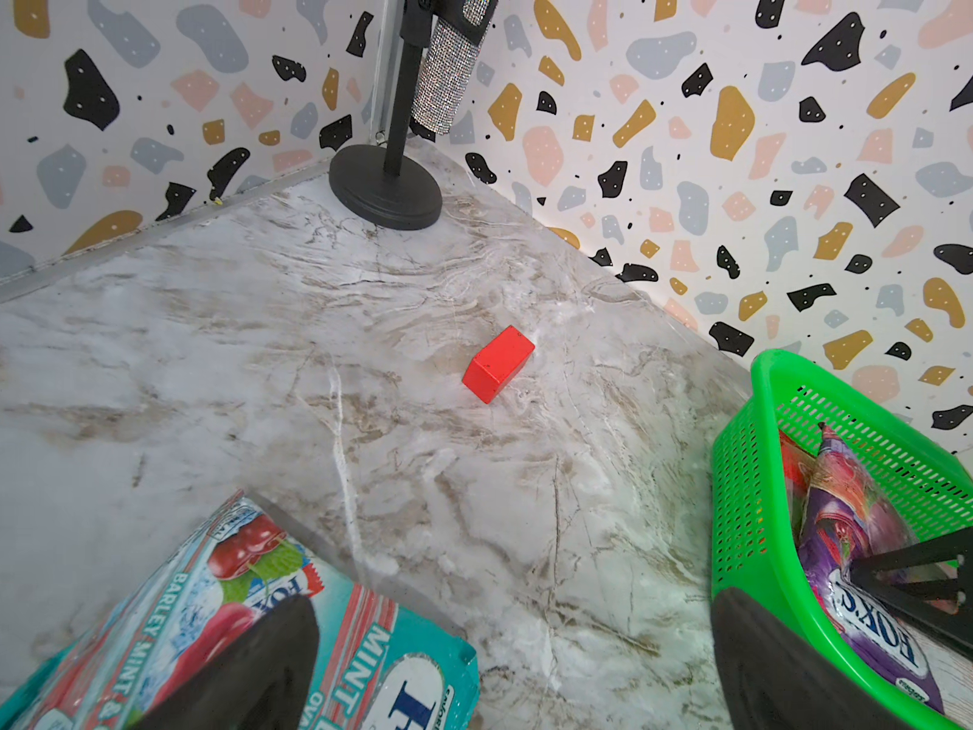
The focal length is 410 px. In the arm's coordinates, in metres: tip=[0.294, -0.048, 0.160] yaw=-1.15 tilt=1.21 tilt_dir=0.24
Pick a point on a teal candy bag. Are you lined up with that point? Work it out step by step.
Teal candy bag: pixel (396, 675)
Spot straight below the gripper: (395, 677)
Error right in the picture ≈ 0.000 m
Error up in the picture ≈ 0.001 m
Picture right, in the arm's axes = (cos(yaw), sin(yaw)) = (cos(-1.15), sin(-1.15)) = (0.408, -0.913)
Picture up, in the arm's axes = (-sin(yaw), cos(yaw)) = (0.913, 0.408)
Move = error right × picture right + error up × picture up = 0.000 × (0.408, -0.913) + 0.001 × (0.913, 0.408) = (0.001, 0.000) m
New position = tip + move = (0.294, -0.048) + (0.001, 0.000) = (0.295, -0.048) m
Distance to move = √(0.001² + 0.000²) = 0.001 m
Lined up (within 0.02 m)? 0.001 < 0.02, so yes
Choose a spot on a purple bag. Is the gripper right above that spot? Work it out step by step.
Purple bag: pixel (854, 525)
Spot straight below the gripper: (395, 677)
Error right in the picture ≈ 0.281 m
Error up in the picture ≈ 0.085 m
Picture right, in the arm's axes = (cos(yaw), sin(yaw)) = (cos(-1.15), sin(-1.15)) = (0.408, -0.913)
Picture up, in the arm's axes = (-sin(yaw), cos(yaw)) = (0.913, 0.408)
Move = error right × picture right + error up × picture up = 0.281 × (0.408, -0.913) + 0.085 × (0.913, 0.408) = (0.192, -0.222) m
New position = tip + move = (0.294, -0.048) + (0.192, -0.222) = (0.486, -0.270) m
Distance to move = √(0.192² + (-0.222)²) = 0.294 m
Lined up (within 0.02 m)? 0.294 ≥ 0.02, so no
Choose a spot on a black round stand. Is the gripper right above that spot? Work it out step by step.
Black round stand: pixel (396, 201)
Spot straight below the gripper: (395, 677)
Error right in the picture ≈ -0.062 m
Error up in the picture ≈ 0.348 m
Picture right, in the arm's axes = (cos(yaw), sin(yaw)) = (cos(-1.15), sin(-1.15)) = (0.408, -0.913)
Picture up, in the arm's axes = (-sin(yaw), cos(yaw)) = (0.913, 0.408)
Move = error right × picture right + error up × picture up = -0.062 × (0.408, -0.913) + 0.348 × (0.913, 0.408) = (0.292, 0.199) m
New position = tip + move = (0.294, -0.048) + (0.292, 0.199) = (0.586, 0.151) m
Distance to move = √(0.292² + 0.199²) = 0.353 m
Lined up (within 0.02 m)? 0.353 ≥ 0.02, so no
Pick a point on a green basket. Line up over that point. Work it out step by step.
Green basket: pixel (801, 396)
Spot straight below the gripper: (395, 677)
Error right in the picture ≈ 0.319 m
Error up in the picture ≈ 0.207 m
Picture right, in the arm's axes = (cos(yaw), sin(yaw)) = (cos(-1.15), sin(-1.15)) = (0.408, -0.913)
Picture up, in the arm's axes = (-sin(yaw), cos(yaw)) = (0.913, 0.408)
Move = error right × picture right + error up × picture up = 0.319 × (0.408, -0.913) + 0.207 × (0.913, 0.408) = (0.319, -0.207) m
New position = tip + move = (0.294, -0.048) + (0.319, -0.207) = (0.613, -0.255) m
Distance to move = √(0.319² + (-0.207)²) = 0.380 m
Already lined up (within 0.02 m)? 0.380 ≥ 0.02, so no
